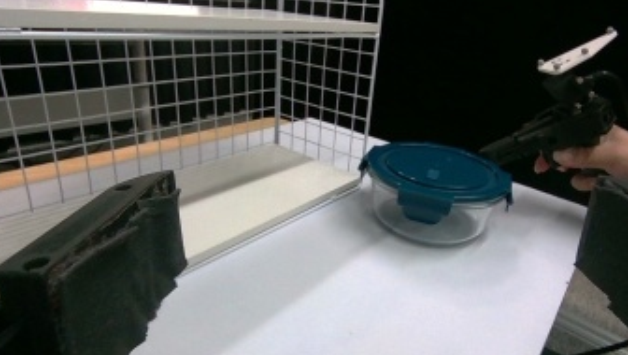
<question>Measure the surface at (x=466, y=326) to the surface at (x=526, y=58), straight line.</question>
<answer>1033 millimeters.</answer>
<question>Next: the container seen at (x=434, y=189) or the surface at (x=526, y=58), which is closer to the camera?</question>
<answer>The container seen at (x=434, y=189).</answer>
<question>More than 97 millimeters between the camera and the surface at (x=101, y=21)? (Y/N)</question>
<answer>Y.</answer>
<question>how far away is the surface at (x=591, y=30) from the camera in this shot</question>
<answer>977 millimeters.</answer>
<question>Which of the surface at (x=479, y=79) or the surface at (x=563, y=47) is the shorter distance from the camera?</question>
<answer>The surface at (x=563, y=47).</answer>
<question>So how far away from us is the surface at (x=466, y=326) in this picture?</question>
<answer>304 millimeters.</answer>
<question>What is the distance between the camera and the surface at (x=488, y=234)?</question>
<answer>429 millimeters.</answer>
